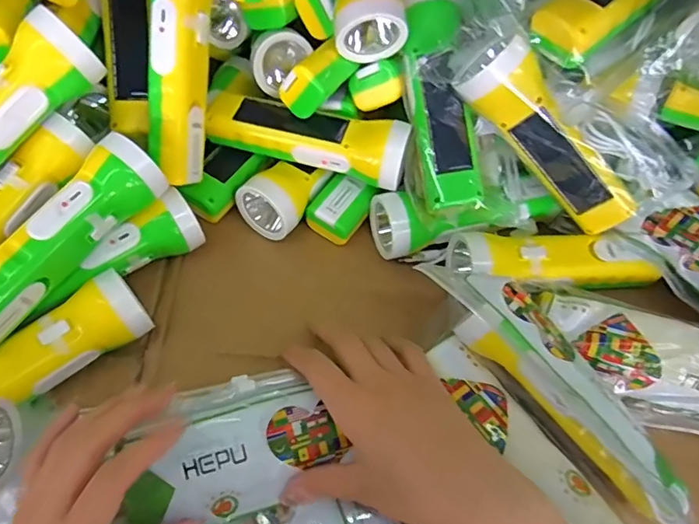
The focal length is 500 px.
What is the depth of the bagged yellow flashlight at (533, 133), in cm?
36.9
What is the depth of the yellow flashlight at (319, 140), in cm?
40.4
